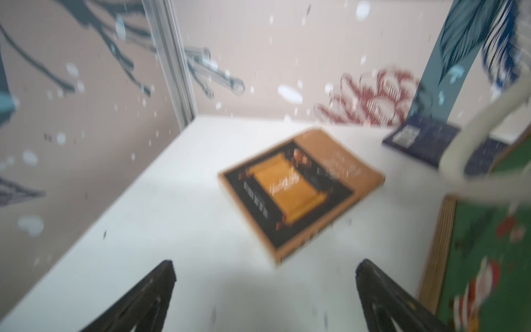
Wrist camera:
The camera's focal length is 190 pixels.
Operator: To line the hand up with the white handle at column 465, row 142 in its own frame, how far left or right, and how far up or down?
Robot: Right: 15.1 cm, then up: 3.8 cm.
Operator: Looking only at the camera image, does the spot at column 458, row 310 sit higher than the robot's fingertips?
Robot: No.
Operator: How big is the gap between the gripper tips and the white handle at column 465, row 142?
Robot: Around 16.9 cm.
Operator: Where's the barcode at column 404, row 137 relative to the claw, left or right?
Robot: Right.
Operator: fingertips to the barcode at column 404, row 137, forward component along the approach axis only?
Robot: Around 29.1 cm.
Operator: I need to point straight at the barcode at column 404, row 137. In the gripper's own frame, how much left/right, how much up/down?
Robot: Right: 28.2 cm, then down: 3.9 cm.
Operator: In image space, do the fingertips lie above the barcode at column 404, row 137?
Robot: No.
